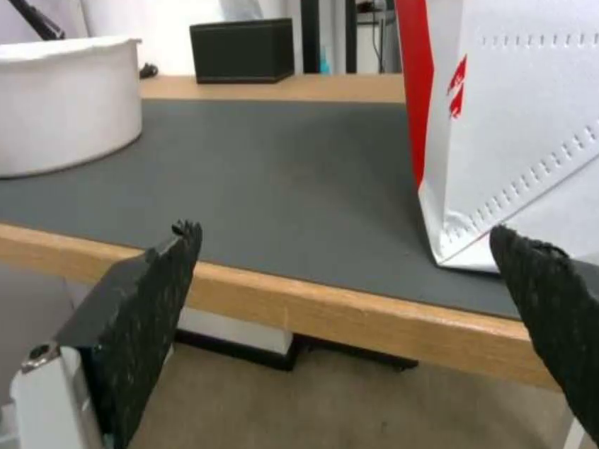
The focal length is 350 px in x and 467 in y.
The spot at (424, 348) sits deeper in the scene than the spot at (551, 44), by 4 cm.
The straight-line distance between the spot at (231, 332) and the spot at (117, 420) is 125 cm.
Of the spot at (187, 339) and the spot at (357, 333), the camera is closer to the spot at (357, 333).
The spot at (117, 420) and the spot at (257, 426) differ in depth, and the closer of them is the spot at (117, 420).
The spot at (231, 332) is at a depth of 128 cm.
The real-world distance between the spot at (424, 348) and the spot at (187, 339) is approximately 128 cm.
